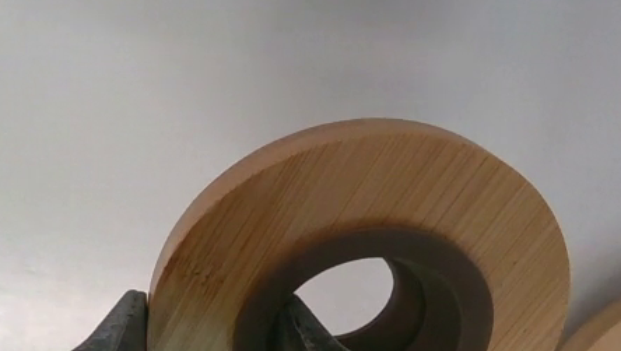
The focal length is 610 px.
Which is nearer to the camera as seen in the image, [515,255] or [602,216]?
[515,255]

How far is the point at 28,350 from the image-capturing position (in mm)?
237

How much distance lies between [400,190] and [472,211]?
1.7 centimetres

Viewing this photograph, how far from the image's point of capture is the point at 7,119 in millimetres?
213

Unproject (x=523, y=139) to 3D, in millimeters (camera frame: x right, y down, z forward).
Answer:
(87, -14, 269)

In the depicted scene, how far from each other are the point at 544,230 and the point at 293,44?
12.6cm

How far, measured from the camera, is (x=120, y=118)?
224 mm

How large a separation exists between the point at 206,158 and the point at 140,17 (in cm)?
5.8

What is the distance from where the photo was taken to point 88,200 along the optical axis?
0.228 meters

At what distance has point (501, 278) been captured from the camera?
14.4 cm

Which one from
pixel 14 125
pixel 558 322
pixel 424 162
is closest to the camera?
pixel 424 162

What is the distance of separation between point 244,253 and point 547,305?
7.5cm

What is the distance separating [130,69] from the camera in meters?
0.221

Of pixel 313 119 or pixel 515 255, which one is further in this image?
pixel 313 119

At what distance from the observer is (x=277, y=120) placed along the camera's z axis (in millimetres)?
240

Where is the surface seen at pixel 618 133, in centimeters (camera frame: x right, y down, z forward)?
(12.9, -1.7, 27.9)

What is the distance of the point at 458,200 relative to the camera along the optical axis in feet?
0.439
